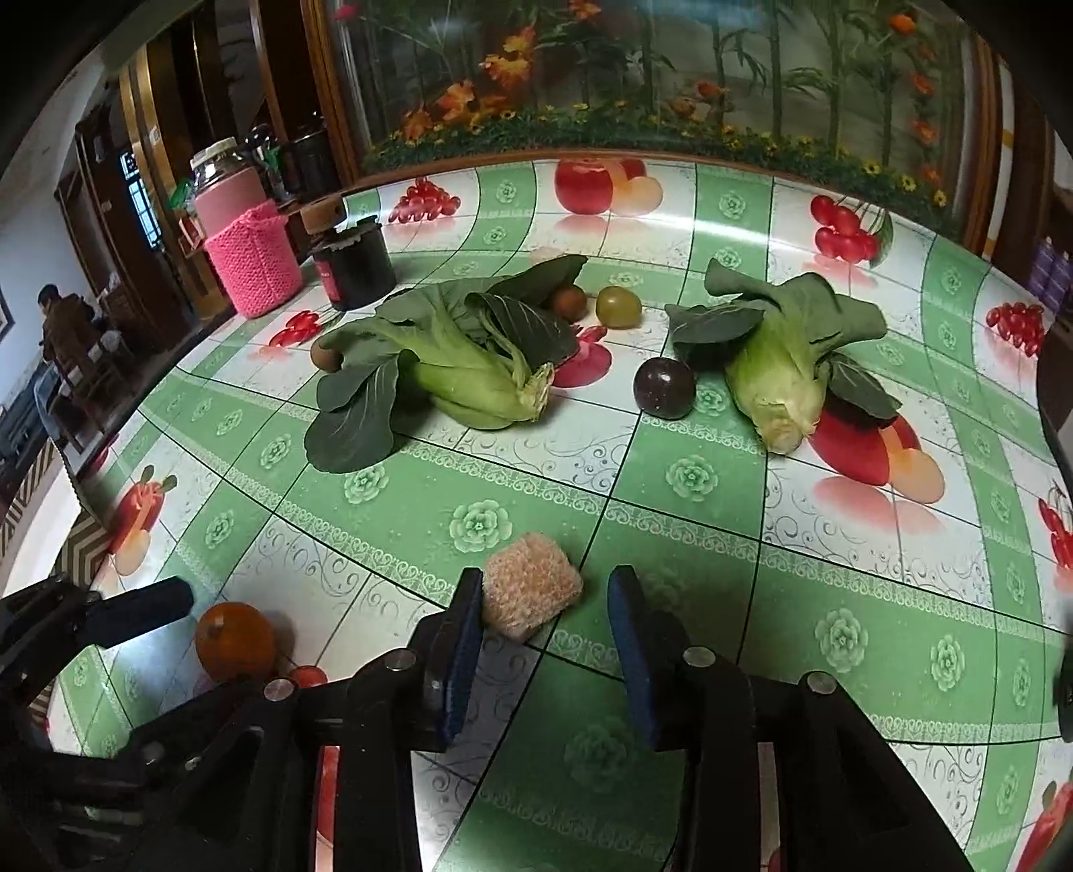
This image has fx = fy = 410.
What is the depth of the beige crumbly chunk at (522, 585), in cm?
11.6
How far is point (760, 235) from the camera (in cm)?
23.8
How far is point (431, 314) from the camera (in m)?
0.188
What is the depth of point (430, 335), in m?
0.178
